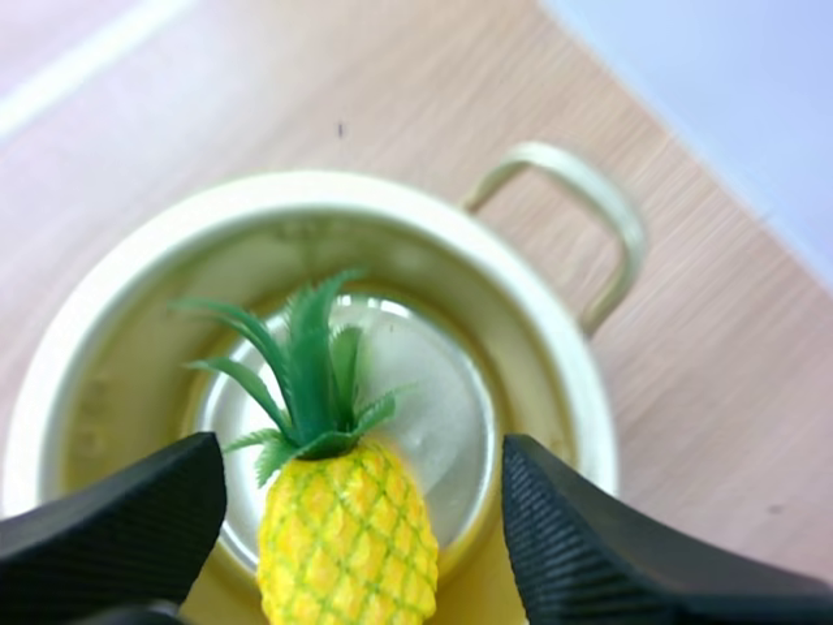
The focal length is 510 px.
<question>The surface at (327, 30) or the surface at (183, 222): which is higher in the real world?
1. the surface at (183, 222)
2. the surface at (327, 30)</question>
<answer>1. the surface at (183, 222)</answer>
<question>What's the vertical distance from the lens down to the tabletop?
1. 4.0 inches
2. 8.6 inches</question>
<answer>2. 8.6 inches</answer>
